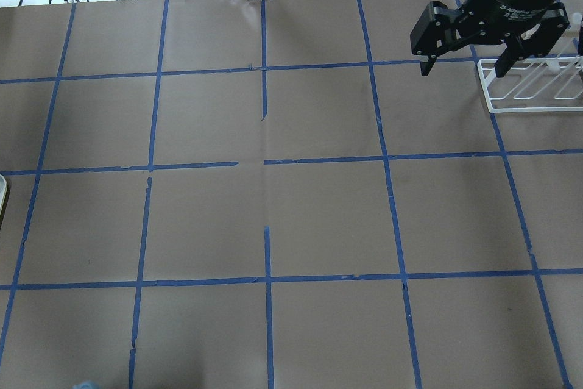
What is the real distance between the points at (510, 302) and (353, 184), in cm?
34.1
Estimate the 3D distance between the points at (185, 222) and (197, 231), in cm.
3.1
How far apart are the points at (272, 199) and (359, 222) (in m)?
0.175
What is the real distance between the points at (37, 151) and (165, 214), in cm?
32.7
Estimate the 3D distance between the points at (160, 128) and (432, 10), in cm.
63.1
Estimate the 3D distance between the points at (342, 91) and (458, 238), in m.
0.387
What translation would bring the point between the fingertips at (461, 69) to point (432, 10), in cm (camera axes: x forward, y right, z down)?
-8.6, -7.2, -4.2
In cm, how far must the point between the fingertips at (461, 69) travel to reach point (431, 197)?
35.5
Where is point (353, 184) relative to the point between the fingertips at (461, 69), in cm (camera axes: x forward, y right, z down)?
32.0, -6.3, 15.7
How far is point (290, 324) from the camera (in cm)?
75.0
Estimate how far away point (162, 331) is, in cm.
75.7
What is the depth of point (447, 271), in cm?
77.4
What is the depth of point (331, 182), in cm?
86.0
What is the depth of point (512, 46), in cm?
46.6
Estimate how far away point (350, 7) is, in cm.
104.2
